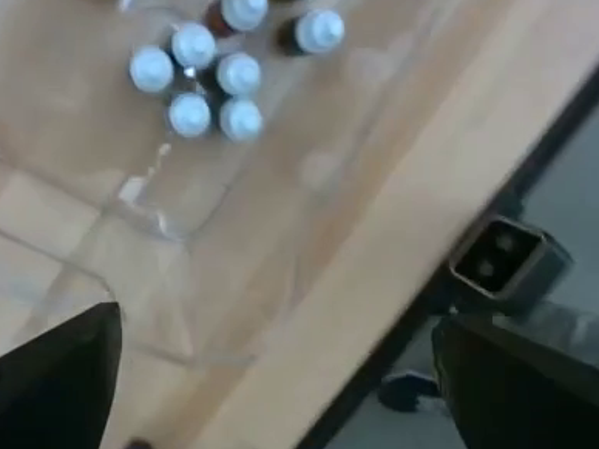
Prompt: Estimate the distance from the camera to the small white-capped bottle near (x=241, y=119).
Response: The depth is 8.5 inches.

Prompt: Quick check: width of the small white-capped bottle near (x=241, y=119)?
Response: Around 0.8 inches across.

